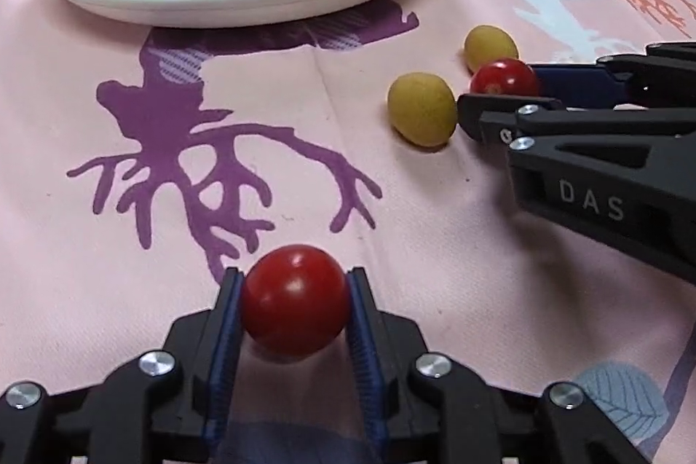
> width of the red cherry tomato at (x=294, y=301)?
28 millimeters
> Which of these two is further from the camera: the white plate at (x=266, y=5), the red cherry tomato at (x=294, y=301)?
A: the white plate B: the red cherry tomato
A
> Give the 3D distance separating the white plate at (x=266, y=5) and the red cherry tomato at (x=294, y=301).
A: 181 millimeters B: 123 millimeters
B
